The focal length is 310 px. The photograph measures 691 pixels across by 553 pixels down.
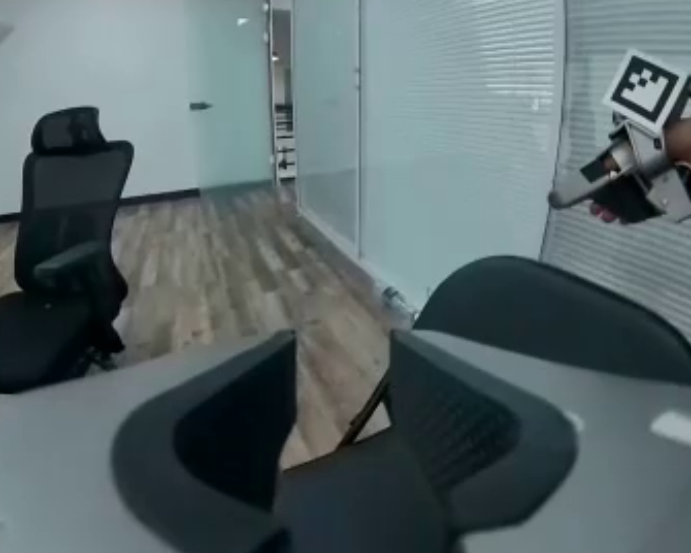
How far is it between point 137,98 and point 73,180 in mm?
2068

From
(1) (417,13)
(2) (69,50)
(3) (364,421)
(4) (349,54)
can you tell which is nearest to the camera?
(3) (364,421)

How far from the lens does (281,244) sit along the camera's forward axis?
2.191 metres

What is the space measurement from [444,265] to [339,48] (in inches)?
51.19

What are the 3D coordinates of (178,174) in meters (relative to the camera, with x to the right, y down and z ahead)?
(-1.687, -0.945, 2.773)

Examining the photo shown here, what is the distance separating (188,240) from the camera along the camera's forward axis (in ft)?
7.199

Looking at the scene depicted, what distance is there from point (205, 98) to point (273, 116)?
732 mm

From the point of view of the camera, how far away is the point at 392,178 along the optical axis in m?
1.396

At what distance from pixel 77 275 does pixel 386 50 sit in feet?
4.598

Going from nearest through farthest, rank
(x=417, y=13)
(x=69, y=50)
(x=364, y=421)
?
(x=364, y=421) < (x=417, y=13) < (x=69, y=50)

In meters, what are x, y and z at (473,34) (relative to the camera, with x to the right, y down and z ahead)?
(0.423, -0.740, 0.744)

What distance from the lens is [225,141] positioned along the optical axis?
2.814 m

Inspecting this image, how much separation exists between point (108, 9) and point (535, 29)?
3302 millimetres

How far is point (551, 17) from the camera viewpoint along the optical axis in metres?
0.528

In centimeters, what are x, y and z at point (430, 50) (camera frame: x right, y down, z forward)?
(32.5, -81.0, 91.8)

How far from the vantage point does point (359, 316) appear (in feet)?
5.103

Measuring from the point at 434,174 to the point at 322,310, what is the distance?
0.848m

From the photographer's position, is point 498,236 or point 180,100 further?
point 180,100

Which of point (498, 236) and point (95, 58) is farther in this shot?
point (95, 58)

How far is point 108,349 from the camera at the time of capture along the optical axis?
822 mm

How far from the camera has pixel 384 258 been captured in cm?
168.9

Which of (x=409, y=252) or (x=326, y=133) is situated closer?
(x=409, y=252)

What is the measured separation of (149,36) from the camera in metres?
1.957
